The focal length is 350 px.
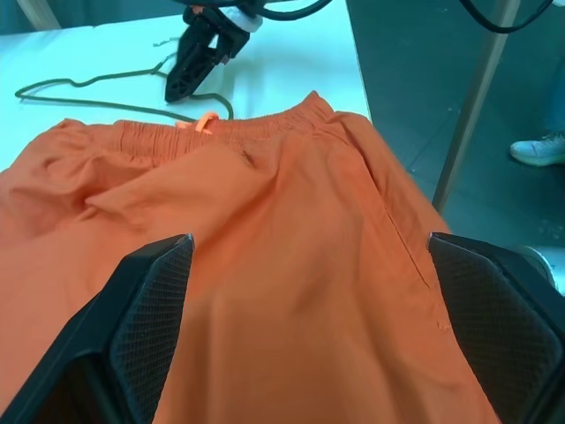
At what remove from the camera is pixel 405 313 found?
16.6 cm

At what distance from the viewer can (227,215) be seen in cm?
19.9

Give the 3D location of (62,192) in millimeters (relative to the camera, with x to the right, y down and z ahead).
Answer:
(-147, -14, 230)

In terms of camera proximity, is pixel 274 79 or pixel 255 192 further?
pixel 274 79

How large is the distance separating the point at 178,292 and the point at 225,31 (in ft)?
1.015

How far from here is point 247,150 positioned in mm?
237

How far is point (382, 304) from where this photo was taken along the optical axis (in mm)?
170

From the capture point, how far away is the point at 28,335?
0.586ft

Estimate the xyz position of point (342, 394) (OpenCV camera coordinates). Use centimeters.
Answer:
(2.5, 7.8, 14.7)

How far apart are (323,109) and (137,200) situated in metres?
0.152

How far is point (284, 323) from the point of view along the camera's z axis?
0.167 metres

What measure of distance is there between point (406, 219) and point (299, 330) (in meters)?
0.085

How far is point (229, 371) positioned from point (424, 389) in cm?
8.3

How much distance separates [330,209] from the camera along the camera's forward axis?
203mm

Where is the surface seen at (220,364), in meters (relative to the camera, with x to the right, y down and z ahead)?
(-0.028, 0.068, 0.155)

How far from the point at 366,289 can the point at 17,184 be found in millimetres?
234

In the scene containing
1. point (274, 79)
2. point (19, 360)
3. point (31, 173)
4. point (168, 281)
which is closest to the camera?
point (168, 281)

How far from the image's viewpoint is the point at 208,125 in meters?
0.282

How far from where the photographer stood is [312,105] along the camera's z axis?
0.280 meters

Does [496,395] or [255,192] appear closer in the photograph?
[496,395]

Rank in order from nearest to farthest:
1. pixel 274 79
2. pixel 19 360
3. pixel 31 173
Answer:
pixel 19 360 < pixel 31 173 < pixel 274 79

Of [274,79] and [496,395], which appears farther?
[274,79]

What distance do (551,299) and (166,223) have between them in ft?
0.599
